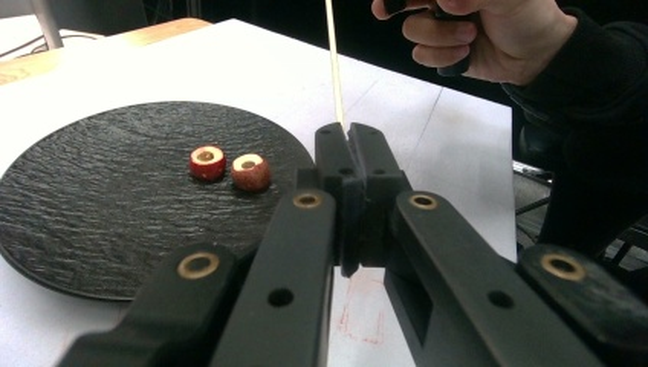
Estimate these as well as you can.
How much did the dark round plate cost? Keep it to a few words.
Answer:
Can't tell from the photo.
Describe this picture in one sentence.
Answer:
A black gripper holds a thin pale stick over a white table, next to a round black plate with two small red pieces that have holes in them, while a person's hand is visible at the upper right.
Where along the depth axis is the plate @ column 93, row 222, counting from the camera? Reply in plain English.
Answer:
It's 0.210m away.
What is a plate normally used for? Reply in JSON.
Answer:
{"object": "plate", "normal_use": "holding or serving food"}
